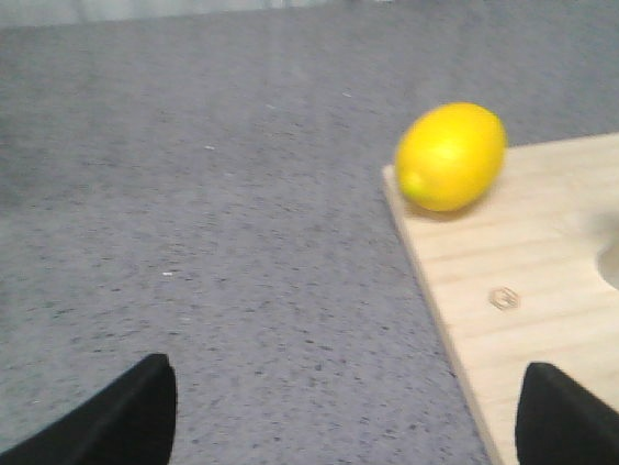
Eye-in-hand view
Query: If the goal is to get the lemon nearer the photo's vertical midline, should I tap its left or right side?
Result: right
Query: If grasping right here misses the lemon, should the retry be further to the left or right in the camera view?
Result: right
